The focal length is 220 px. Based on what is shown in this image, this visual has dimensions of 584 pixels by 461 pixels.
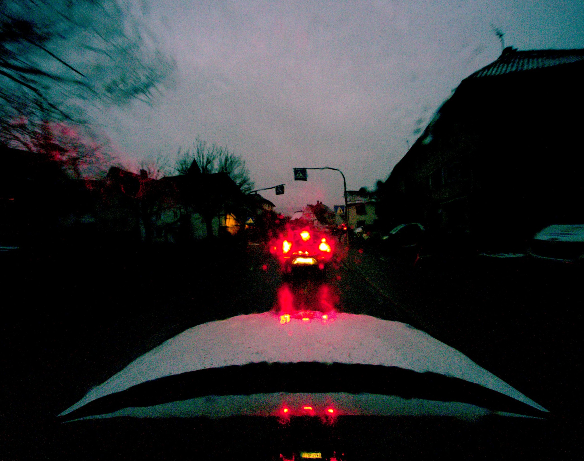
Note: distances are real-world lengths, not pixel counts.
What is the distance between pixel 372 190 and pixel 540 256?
4056 centimetres

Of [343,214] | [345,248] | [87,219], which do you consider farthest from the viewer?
[87,219]

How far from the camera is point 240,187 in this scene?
56.1ft

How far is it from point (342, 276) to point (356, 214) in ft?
118

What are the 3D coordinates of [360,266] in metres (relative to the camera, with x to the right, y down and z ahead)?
(2.45, 1.41, 8.30)

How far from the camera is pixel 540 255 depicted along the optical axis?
4.69 meters

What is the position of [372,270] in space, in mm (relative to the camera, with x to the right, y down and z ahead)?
(2631, 1402, 7558)

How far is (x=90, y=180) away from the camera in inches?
505

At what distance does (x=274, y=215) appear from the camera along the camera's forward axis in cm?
3495

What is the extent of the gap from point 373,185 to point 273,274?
41611 mm

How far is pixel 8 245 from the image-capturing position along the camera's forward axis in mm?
17737

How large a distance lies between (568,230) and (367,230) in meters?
17.0

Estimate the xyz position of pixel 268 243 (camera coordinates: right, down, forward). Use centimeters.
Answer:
(-309, 159, 2425)

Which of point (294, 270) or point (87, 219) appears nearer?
point (294, 270)

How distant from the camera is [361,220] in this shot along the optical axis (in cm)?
4109

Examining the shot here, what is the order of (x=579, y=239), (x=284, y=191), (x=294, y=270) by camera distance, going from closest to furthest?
(x=579, y=239)
(x=294, y=270)
(x=284, y=191)

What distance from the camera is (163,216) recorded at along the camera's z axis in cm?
3103

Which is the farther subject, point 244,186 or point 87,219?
point 87,219

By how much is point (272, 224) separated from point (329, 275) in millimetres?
27393

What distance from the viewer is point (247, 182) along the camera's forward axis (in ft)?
55.0

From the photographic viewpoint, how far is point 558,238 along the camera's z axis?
14.5 ft

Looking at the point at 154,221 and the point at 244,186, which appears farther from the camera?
the point at 154,221

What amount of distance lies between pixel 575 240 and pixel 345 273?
5034 mm
